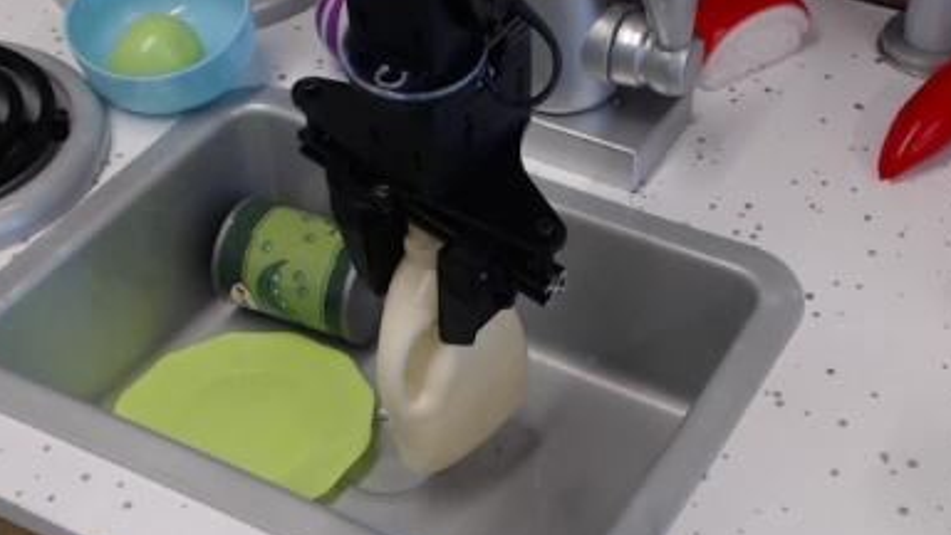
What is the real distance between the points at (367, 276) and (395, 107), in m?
0.09
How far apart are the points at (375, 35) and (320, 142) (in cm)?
8.2
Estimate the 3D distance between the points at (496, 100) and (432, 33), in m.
0.05
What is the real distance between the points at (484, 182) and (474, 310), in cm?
4.3
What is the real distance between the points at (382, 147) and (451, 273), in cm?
4.4
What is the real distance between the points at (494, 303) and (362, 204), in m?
0.05
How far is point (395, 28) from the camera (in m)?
0.39
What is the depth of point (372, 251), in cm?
49.3
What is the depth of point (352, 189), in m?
0.46
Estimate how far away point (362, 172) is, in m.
0.47
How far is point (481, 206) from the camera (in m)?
0.44
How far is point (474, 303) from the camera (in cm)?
46.0
